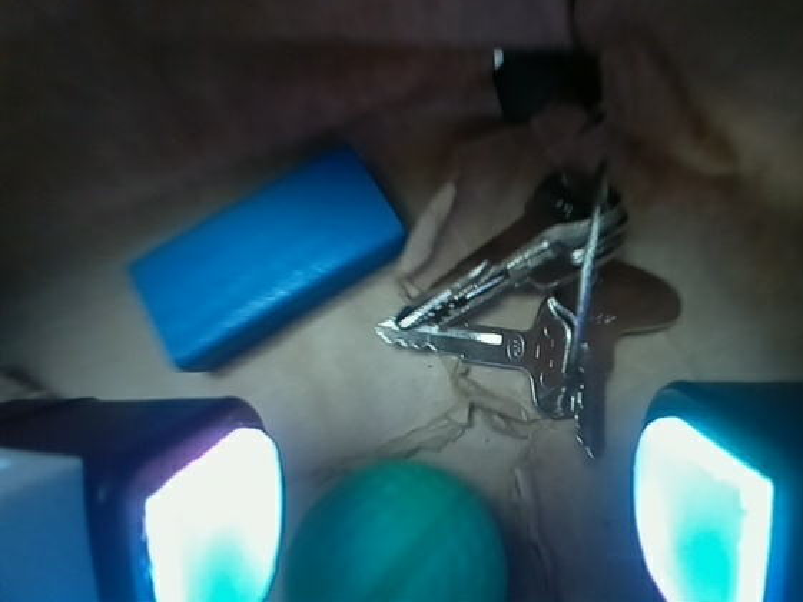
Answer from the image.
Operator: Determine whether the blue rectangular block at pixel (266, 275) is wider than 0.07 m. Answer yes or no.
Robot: No.
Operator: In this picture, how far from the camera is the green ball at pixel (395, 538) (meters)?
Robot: 0.078 m.
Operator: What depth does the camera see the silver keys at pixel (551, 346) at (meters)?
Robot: 0.116 m.
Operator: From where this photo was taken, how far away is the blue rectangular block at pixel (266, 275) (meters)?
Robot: 0.110 m.
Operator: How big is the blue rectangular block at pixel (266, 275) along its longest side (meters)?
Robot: 0.062 m.
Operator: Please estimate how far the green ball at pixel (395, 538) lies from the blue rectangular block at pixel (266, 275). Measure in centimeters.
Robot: 6.3 cm.
